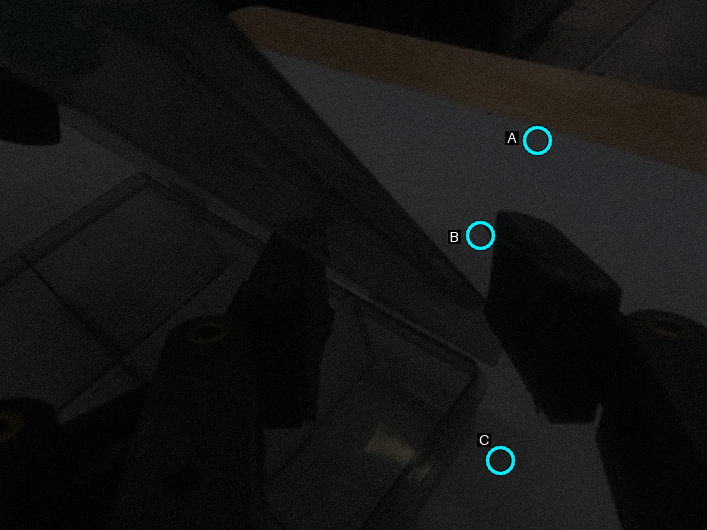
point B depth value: 0.224 meters
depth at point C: 0.157 meters
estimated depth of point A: 0.262 meters
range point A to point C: 0.179 meters
